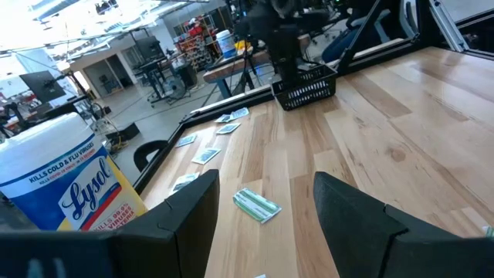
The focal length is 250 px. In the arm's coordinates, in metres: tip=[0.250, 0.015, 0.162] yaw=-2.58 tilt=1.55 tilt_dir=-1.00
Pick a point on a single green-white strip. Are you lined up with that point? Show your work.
Single green-white strip: at (258, 202)
Going straight down, the gripper lands: below the picture
Gap right in the picture: about -0.057 m
Gap up in the picture: about 0.215 m
Picture right, in the arm's axes = (cos(yaw), sin(yaw)) = (cos(-2.58), sin(-2.58)) = (-0.846, -0.533)
Picture up, in the arm's axes = (-sin(yaw), cos(yaw)) = (0.533, -0.846)
Move = gap right * picture right + gap up * picture up = -0.057 * (-0.846, -0.533) + 0.215 * (0.533, -0.846) = (0.163, -0.152) m
Goal = tip + move = (0.250, 0.015) + (0.163, -0.152) = (0.413, -0.137) m
Length of the move = sqrt(0.163^2 + (-0.152)^2) = 0.223 m
Lined up (within 0.02 m)? 0.223 >= 0.02, so no
